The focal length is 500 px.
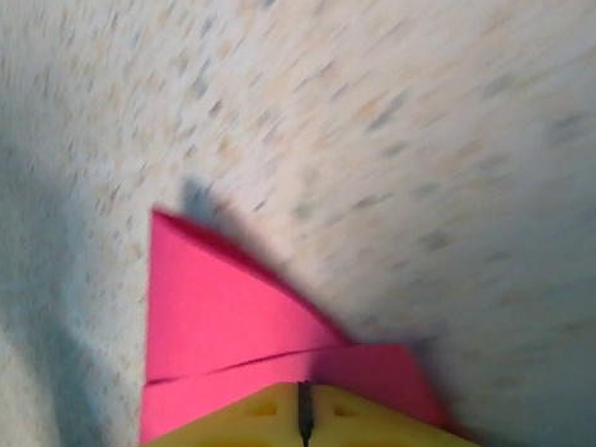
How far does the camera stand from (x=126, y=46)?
0.132 meters

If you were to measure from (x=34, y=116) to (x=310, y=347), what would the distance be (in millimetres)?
160

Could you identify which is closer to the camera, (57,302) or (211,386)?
(211,386)

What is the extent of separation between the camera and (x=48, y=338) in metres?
0.223

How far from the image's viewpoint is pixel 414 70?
0.071 meters

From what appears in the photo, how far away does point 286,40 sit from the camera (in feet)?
0.291

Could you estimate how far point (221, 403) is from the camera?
115 millimetres

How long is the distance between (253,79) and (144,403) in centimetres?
9.7

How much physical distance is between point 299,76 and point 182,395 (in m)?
0.086

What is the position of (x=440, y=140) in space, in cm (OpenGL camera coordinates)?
(2.0, 1.2, -7.0)

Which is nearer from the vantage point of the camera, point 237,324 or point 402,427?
point 402,427

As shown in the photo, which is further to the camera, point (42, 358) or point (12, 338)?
point (12, 338)

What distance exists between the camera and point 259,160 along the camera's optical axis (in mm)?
99

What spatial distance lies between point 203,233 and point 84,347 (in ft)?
0.350

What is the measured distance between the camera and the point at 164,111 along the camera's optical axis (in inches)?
4.82

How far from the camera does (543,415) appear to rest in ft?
0.211

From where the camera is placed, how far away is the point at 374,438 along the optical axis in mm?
70

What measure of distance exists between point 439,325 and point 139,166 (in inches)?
3.72

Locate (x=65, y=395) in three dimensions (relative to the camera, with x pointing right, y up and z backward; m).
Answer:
(-0.102, -0.076, -0.218)

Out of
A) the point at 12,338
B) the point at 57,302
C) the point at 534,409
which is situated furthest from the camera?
the point at 12,338

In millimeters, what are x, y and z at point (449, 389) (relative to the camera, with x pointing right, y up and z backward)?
(23, -25, -74)

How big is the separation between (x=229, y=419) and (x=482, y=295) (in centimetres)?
4.2

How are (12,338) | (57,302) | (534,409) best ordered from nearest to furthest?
1. (534,409)
2. (57,302)
3. (12,338)
